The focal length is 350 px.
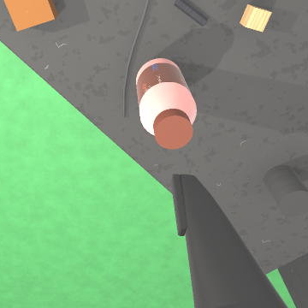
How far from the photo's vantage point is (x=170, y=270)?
1739 millimetres

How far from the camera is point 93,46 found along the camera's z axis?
347 mm

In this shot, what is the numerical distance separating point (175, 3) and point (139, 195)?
119.0 centimetres

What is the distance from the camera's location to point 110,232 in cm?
157.3

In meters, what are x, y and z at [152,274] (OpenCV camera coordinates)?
(-0.013, 0.601, 1.744)

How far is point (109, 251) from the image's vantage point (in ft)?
5.369

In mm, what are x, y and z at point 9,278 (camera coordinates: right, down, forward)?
(-738, 637, 1691)

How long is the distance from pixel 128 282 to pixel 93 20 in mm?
1638

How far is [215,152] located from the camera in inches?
16.86

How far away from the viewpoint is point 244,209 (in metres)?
0.481

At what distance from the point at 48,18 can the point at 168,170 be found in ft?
0.733

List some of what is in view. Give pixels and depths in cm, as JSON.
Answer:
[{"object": "block", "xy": [31, 12], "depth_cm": 30.5}, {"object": "bottle", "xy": [165, 102], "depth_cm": 28.4}, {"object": "cube", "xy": [255, 18], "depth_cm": 33.2}]

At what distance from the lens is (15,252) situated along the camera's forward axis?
159.9 centimetres

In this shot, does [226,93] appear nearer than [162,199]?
Yes

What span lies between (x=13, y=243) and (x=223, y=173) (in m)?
1.403

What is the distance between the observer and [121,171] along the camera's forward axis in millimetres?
1399
